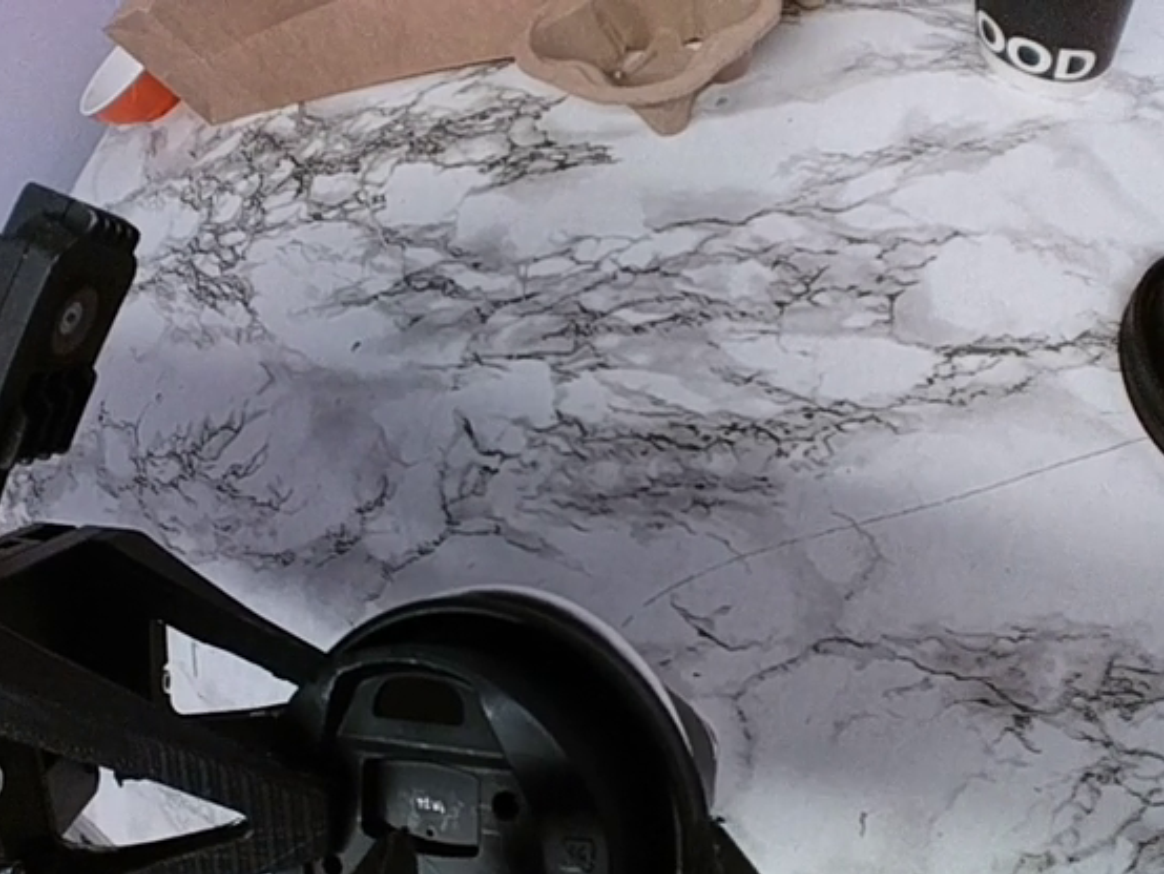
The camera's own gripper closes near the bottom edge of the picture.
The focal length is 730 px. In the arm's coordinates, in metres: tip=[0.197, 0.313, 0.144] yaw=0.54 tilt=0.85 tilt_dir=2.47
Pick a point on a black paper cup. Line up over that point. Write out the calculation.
Black paper cup: at (1051, 47)
Spot straight below the gripper: (563, 859)
Error right in the image ~ 0.178 m
Error up in the image ~ 0.249 m
Image right, in the arm's axes = (cos(yaw), sin(yaw)) = (cos(0.54), sin(0.54)) = (0.858, 0.514)
Image up, in the arm's axes = (-sin(yaw), cos(yaw)) = (-0.514, 0.858)
Move = error right * image right + error up * image up = 0.178 * (0.858, 0.514) + 0.249 * (-0.514, 0.858) = (0.025, 0.305) m
Goal = tip + move = (0.197, 0.313) + (0.025, 0.305) = (0.222, 0.618) m
Distance to move = sqrt(0.025**2 + 0.305**2) = 0.306 m
Lined up before the move (within 0.02 m)? 0.306 >= 0.02, so no
